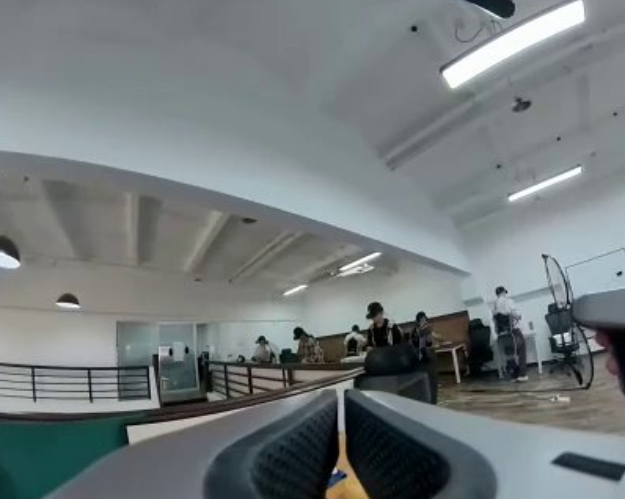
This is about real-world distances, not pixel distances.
1. how far pixel <451, 330> from pixel <297, 72>
15.9 feet.
2. Pixel <377, 146> from pixel <360, 74>, distance?
3.3 feet.
3. Pixel <360, 74>: more than 3 feet from the lens or not?
Yes.
4. Tell me whether pixel <451, 330> is closer to the camera than pixel <297, 72>.
No.
5. Hey, which is nearer the camera, pixel <377, 146> or pixel <456, 214>?
Pixel <377, 146>.
6. Tell me if pixel <341, 234> is nearer to the camera than 20 feet.
Yes.
7. Please tell me the depth of pixel <533, 112> as seen from the camera.
6.7 feet.
